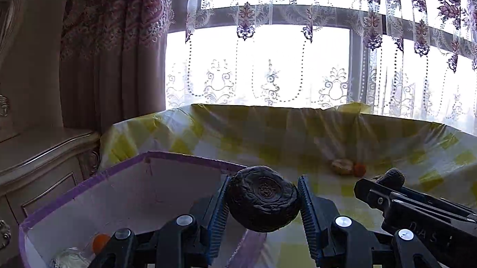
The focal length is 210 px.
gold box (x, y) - Not in view.
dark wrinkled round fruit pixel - (263, 199)
